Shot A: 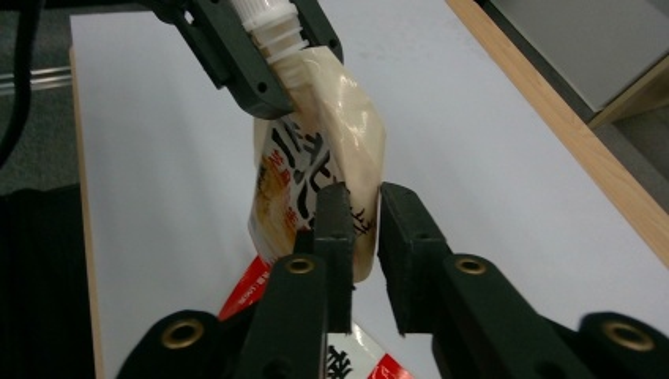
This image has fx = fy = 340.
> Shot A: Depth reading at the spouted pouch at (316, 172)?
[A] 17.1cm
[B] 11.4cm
[B] 11.4cm
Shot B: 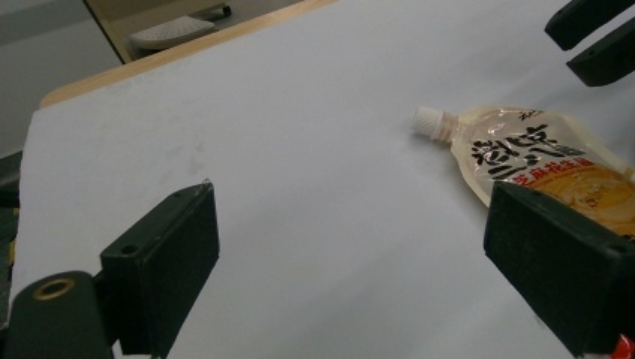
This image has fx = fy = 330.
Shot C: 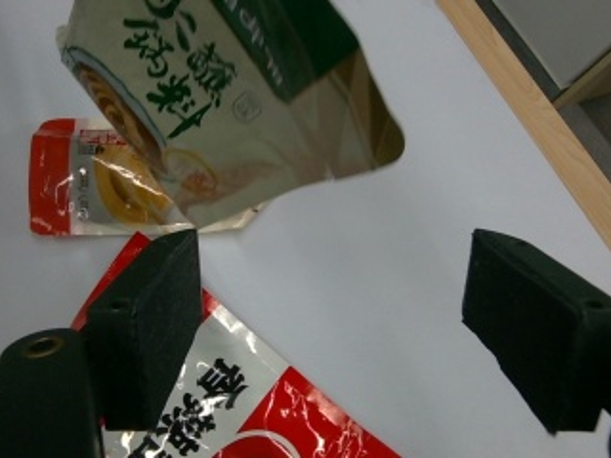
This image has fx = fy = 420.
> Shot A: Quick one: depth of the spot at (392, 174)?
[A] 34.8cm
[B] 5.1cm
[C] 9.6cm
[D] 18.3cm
[A] 34.8cm
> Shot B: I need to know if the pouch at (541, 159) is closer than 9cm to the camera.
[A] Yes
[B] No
[B] No
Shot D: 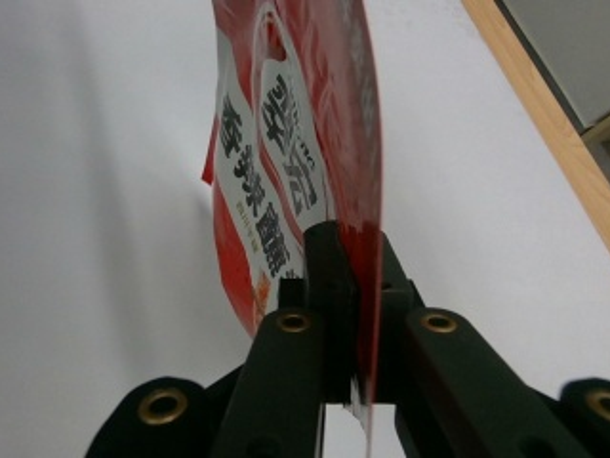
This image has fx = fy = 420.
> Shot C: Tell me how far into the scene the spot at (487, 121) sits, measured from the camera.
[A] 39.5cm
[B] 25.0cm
[A] 39.5cm
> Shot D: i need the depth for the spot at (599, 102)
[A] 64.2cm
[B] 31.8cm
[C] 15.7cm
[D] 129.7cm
[D] 129.7cm
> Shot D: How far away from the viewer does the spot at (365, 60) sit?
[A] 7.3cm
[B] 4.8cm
[A] 7.3cm
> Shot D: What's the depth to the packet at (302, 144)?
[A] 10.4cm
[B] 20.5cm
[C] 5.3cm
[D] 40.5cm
[A] 10.4cm
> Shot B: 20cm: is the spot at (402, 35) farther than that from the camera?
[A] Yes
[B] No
[A] Yes
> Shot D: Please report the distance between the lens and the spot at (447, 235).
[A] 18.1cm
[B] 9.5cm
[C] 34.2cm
[C] 34.2cm
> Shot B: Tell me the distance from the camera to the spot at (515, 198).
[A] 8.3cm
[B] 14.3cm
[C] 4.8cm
[A] 8.3cm
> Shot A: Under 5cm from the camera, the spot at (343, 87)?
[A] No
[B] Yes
[A] No
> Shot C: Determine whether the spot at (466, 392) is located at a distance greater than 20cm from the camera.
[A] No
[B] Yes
[B] Yes
